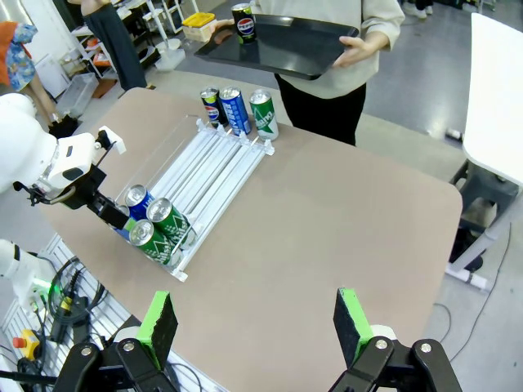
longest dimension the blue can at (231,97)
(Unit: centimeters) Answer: Around 11.8 cm, longest side.
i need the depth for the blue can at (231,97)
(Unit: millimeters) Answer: Roughly 664 mm.
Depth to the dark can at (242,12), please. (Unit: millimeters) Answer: 573 mm, roughly.
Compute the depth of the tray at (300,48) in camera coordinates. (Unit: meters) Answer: Looks like 0.583 m.
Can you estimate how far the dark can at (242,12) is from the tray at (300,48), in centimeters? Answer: That's roughly 15.8 cm.
